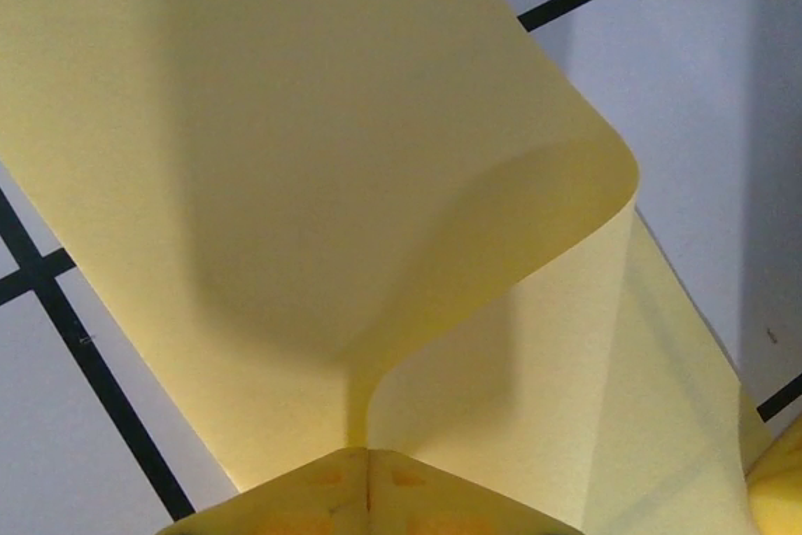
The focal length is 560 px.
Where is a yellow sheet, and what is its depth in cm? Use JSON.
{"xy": [308, 157], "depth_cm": 10.3}
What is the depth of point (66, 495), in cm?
9.3
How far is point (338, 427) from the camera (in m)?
0.102
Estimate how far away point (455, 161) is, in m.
0.109
